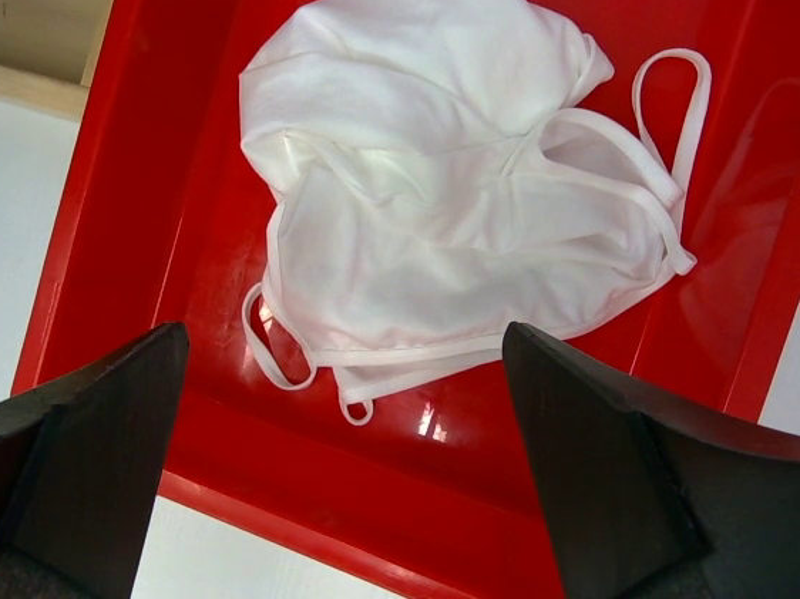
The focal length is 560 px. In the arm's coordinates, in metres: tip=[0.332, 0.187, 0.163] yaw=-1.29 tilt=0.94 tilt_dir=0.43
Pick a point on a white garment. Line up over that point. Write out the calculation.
White garment: at (456, 204)
Going straight down, the gripper lands at: (399, 317)
Gap right in the image ≈ 0.028 m
Gap up in the image ≈ 0.052 m
Image right, in the arm's axes = (cos(yaw), sin(yaw)) = (cos(-1.29), sin(-1.29)) = (0.277, -0.961)
Image up, in the arm's axes = (-sin(yaw), cos(yaw)) = (0.961, 0.277)
Move = gap right × image right + gap up × image up = 0.028 × (0.277, -0.961) + 0.052 × (0.961, 0.277) = (0.058, -0.013) m
Goal = tip + move = (0.332, 0.187) + (0.058, -0.013) = (0.390, 0.174) m
Distance to move = √(0.058² + (-0.013)²) = 0.059 m
Already lined up (within 0.02 m)? 0.059 ≥ 0.02, so no
